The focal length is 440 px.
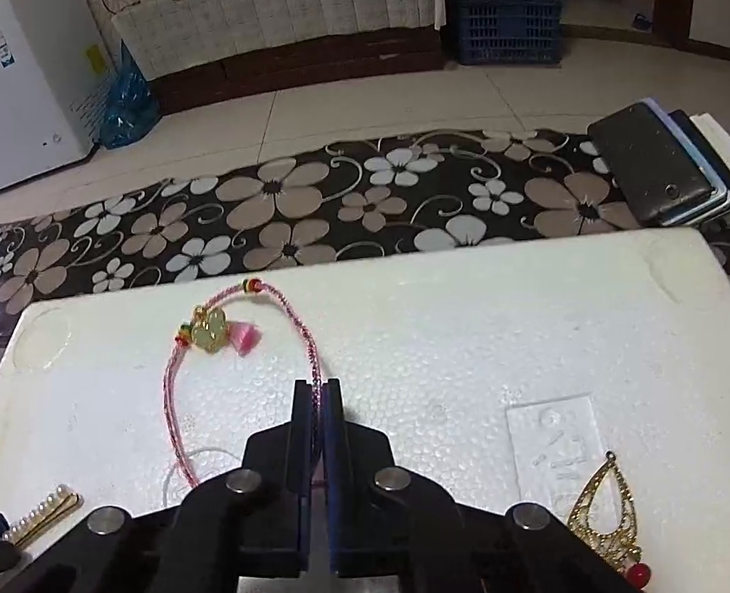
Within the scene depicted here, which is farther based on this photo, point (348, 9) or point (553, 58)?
point (553, 58)

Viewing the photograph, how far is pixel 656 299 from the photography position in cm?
14.2

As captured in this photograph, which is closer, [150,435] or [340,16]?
[150,435]

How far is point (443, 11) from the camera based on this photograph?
123.8cm

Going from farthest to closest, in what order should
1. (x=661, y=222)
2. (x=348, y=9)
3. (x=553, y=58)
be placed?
(x=553, y=58) → (x=348, y=9) → (x=661, y=222)

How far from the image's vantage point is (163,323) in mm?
161

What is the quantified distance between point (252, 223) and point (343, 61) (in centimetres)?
131.8

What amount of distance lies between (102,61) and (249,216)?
5.788 ft

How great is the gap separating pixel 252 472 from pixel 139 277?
0.29 m

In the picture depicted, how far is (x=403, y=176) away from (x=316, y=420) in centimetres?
28.5

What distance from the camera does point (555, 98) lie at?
1273mm

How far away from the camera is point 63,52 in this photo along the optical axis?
1174 millimetres

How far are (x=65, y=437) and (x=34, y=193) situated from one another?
177.5 centimetres

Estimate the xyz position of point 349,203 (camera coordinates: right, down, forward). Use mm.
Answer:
(-11, -74, 343)

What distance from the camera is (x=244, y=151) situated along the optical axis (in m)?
1.24

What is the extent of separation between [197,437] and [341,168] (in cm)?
29.4

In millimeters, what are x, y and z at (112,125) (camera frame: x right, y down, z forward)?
(-959, -668, 1402)

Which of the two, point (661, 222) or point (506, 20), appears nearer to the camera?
point (661, 222)

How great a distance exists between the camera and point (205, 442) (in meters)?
0.13

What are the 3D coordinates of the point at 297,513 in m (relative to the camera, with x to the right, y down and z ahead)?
(-0.012, 0.040, 0.073)

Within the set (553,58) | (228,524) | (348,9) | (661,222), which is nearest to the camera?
(228,524)

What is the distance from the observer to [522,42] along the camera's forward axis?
1.38 metres

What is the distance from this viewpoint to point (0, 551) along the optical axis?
0.09 metres
